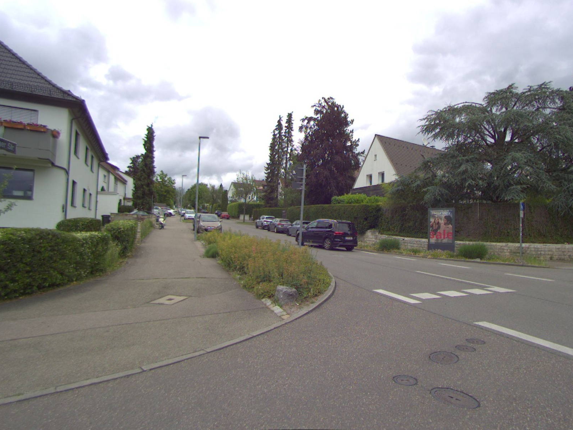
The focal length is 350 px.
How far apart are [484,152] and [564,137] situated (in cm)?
431

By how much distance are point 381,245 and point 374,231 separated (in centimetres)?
574

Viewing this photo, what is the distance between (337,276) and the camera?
386 inches

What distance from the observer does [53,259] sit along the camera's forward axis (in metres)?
7.83

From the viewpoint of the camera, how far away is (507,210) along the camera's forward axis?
20.7 m

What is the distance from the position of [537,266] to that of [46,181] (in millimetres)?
22448

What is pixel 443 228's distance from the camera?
740 inches

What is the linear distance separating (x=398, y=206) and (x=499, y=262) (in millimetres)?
10394

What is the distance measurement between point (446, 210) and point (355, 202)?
29.7 feet

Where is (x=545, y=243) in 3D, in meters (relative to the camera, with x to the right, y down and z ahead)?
(14.68, 1.54, 19.22)

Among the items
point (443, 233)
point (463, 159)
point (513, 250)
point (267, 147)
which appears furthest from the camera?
point (267, 147)

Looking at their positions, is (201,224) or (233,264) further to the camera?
(201,224)

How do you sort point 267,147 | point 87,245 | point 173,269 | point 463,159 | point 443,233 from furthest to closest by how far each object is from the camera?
point 267,147, point 463,159, point 443,233, point 173,269, point 87,245

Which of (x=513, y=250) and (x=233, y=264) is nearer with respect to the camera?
(x=233, y=264)

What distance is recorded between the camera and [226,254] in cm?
1117

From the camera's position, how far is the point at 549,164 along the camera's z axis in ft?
77.2

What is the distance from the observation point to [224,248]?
1127 centimetres

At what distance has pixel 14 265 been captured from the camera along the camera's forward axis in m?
6.99

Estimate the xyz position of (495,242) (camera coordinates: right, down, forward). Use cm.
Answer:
(1213, 154, 1987)

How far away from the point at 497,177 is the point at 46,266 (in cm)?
2084

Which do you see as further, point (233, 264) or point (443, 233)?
point (443, 233)

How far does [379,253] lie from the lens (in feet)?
55.6

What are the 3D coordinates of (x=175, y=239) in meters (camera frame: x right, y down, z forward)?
(-6.34, 1.35, 20.57)
